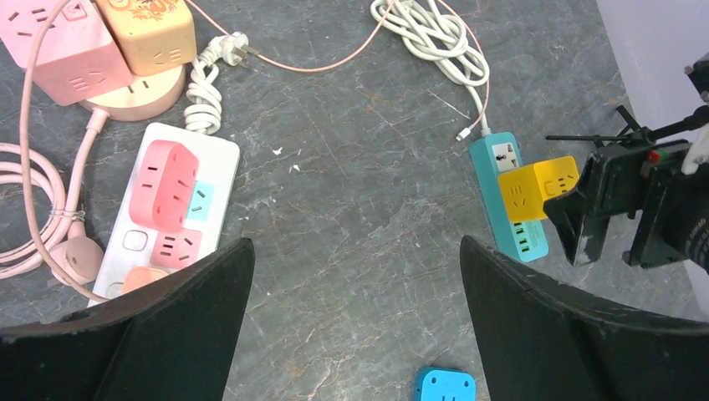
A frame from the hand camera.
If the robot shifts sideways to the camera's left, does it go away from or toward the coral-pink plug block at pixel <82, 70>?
toward
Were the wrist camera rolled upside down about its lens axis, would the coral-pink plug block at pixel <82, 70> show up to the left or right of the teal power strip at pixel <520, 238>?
right
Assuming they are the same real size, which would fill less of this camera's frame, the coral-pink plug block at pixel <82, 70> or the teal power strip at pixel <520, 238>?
the teal power strip
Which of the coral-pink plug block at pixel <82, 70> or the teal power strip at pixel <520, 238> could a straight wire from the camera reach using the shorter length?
the coral-pink plug block
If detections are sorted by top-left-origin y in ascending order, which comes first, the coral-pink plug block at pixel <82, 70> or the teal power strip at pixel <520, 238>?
the coral-pink plug block
